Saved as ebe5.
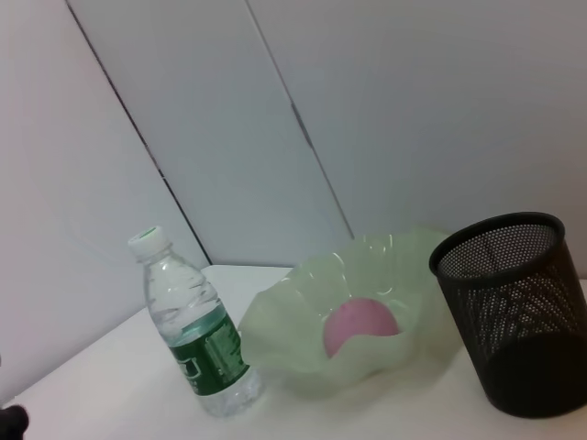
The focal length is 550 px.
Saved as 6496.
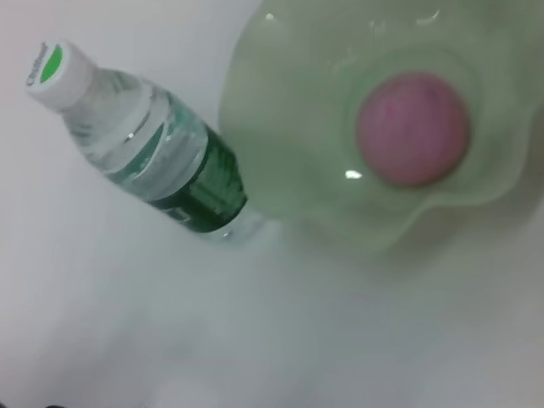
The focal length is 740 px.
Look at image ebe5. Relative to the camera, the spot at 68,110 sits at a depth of 83.5 cm.
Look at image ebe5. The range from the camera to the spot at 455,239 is 38.3 cm.
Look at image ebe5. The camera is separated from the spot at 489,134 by 44.6 cm.
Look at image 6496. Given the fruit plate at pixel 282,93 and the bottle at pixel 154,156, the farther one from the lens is the fruit plate.
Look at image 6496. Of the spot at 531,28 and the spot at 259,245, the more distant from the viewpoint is the spot at 259,245.
